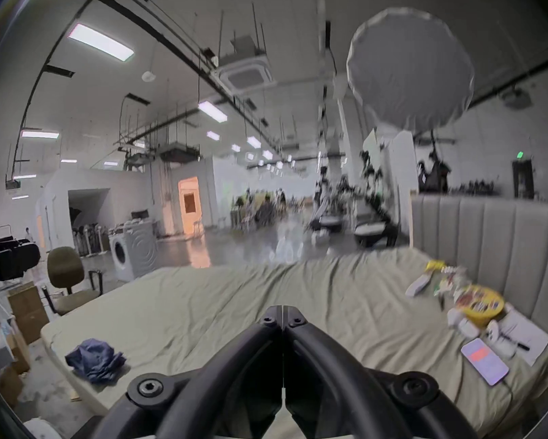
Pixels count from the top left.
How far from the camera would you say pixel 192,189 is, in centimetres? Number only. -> 774.7
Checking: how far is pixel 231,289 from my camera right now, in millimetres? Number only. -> 912
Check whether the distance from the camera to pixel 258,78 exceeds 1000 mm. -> yes
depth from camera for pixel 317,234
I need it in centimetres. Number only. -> 365.2
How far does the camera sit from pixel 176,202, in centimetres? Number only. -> 759.5
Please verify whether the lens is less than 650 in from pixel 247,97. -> yes
